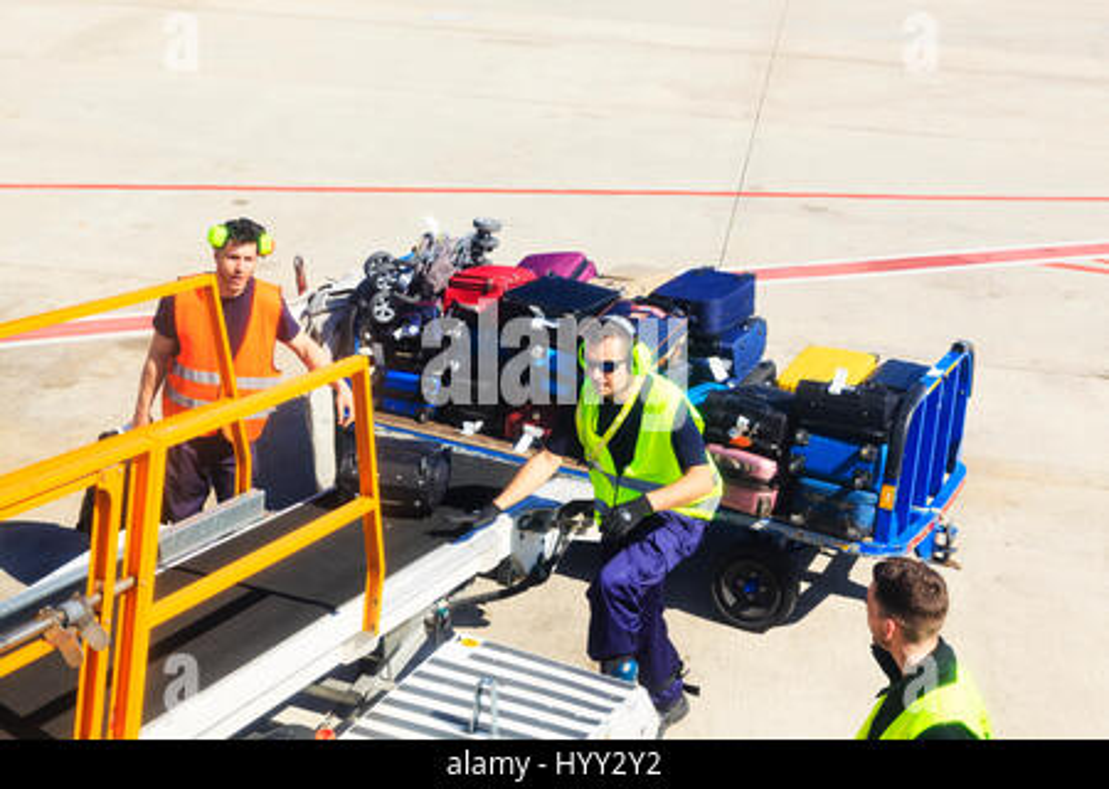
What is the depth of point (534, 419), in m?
7.328
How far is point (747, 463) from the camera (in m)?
6.633
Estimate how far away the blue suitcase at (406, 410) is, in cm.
762.1
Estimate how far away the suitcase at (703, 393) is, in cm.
748.8
